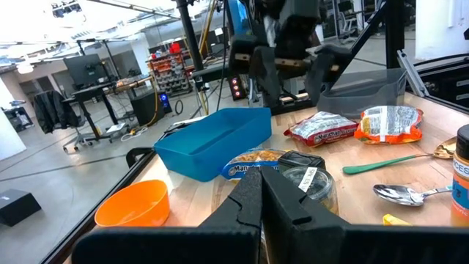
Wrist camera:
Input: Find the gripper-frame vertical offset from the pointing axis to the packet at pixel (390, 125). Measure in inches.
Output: down 3.0 in
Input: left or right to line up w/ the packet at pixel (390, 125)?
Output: right
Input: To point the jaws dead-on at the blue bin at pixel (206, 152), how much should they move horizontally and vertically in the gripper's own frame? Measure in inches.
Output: left 2.8 in / down 5.4 in
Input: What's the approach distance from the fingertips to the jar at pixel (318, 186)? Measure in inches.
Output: 3.2 in
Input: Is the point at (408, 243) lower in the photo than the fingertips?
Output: yes
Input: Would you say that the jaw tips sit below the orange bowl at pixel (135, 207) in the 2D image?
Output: no
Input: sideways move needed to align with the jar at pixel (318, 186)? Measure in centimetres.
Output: right 6.0 cm
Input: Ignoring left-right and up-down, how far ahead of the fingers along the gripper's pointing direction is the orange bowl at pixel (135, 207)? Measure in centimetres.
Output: 26.7 cm
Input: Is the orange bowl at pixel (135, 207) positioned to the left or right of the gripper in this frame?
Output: left
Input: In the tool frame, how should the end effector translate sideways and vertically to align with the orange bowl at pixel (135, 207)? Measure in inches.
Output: left 7.8 in / down 8.7 in
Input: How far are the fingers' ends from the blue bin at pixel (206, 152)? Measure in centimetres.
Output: 36.1 cm
